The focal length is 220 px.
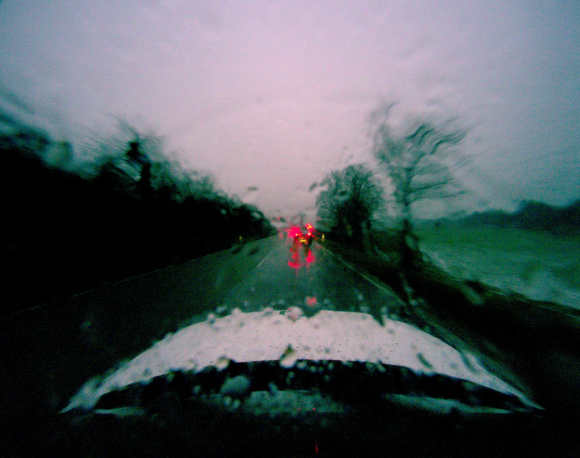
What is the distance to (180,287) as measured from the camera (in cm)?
602

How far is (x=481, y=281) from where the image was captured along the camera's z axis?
16181mm

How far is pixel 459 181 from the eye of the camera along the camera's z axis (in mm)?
10485

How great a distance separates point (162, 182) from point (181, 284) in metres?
13.8

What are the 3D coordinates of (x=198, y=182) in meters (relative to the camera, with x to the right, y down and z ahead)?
(-10.66, -5.02, 24.30)

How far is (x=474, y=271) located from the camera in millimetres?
19886

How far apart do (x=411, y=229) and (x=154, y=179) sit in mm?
17933

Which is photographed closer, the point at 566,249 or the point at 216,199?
the point at 216,199

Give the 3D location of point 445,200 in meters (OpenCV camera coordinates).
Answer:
(6.23, -1.09, 8.93)

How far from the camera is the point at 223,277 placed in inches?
284

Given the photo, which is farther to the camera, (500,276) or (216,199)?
(216,199)

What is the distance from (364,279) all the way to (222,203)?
2707 cm

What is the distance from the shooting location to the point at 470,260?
26.2 meters

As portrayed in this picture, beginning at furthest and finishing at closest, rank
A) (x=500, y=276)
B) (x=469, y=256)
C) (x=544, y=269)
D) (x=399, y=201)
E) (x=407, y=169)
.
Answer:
(x=469, y=256) → (x=544, y=269) → (x=500, y=276) → (x=399, y=201) → (x=407, y=169)

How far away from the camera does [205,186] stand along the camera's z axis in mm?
24401

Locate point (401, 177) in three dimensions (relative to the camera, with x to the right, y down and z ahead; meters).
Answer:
(5.51, -2.53, 11.16)

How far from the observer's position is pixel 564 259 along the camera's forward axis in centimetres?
2529

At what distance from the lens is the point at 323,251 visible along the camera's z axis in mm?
24557

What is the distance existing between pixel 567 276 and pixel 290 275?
2412 centimetres

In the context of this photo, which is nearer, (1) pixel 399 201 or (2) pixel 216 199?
(1) pixel 399 201

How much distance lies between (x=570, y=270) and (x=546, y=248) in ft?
72.4

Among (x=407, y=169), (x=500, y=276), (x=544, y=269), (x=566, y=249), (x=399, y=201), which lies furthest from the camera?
(x=566, y=249)

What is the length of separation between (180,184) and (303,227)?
12.6m
